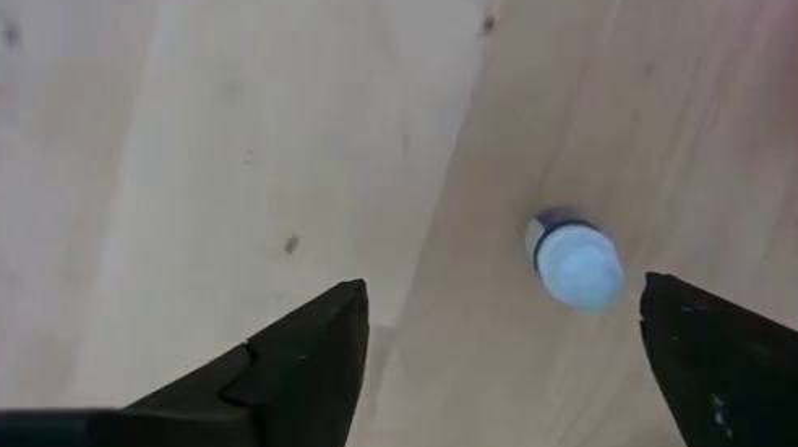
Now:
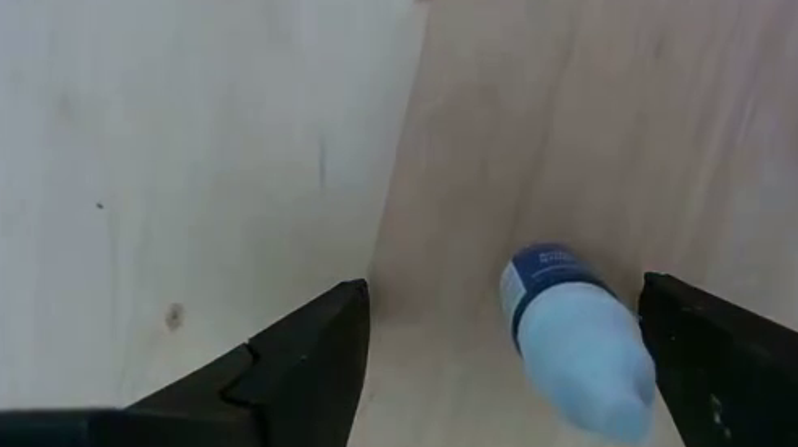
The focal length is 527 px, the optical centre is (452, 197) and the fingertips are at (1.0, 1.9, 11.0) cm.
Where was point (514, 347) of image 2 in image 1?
[534, 271]
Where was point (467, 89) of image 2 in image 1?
[513, 93]
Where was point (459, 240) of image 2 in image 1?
[497, 200]
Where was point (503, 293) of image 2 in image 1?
[527, 238]
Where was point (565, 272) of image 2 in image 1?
[570, 220]
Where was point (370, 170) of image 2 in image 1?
[437, 150]
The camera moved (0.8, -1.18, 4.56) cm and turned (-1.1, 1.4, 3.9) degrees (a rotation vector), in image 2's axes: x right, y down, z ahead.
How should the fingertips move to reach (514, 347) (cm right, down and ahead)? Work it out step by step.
Match in image 1: (534, 271)
Lens distortion: small
Corrected for the turn = (534, 271) rotated by (1.1, -1.4, -3.9) degrees = (525, 255)
Disparity in y = 255 − 347 = -92 px
Pixels from centre = 255 − 197 = 58 px
Depth = (focal length × move down − pixels from centre × move ahead) ÷ disparity = (527 × (-1.18) − 58 × 4.56) ÷ (-92) = (-621.86 − 264.48) ÷ (-92) = -886.34 ÷ (-92) = 9.6 cm
Right of the camera = (x − centre x) × depth ÷ focal length = (514 − 452) × 9.6 ÷ 527 = 1.1 cm
Down from the camera = (y − centre y) × depth ÷ focal length = (347 − 197) × 9.6 ÷ 527 = 2.7 cm
From the fingertips = (right, down, depth) − fingertips = (1.1, 2.7, 9.6) − (1.0, 1.9, 11.0) = (0.1, 0.8, -1.4) cm
Is that point where the fingertips would close? yes
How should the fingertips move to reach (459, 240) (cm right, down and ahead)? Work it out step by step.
Match in image 1: (497, 200)
Lens distortion: small
Corrected for the turn = (497, 200) rotated by (1.1, -1.4, -3.9) degrees = (484, 187)
Disparity in y = 187 − 240 = -53 px
Pixels from centre = 187 − 197 = -10 px
Depth = (focal length × move down − pixels from centre × move ahead) ÷ disparity = (527 × (-1.18) − (-10) × 4.56) ÷ (-53) = (-621.86 − (-45.6)) ÷ (-53) = -576.26 ÷ (-53) = 10.9 cm
Right of the camera = (x − centre x) × depth ÷ focal length = (459 − 452) × 10.9 ÷ 527 = 0.1 cm
Down from the camera = (y − centre y) × depth ÷ focal length = (240 − 197) × 10.9 ÷ 527 = 0.9 cm
From the fingertips = (right, down, depth) − fingertips = (0.1, 0.9, 10.9) − (1.0, 1.9, 11.0) = (-0.9, -1.0, -0.1) cm
Is that point where the fingertips would close? yes
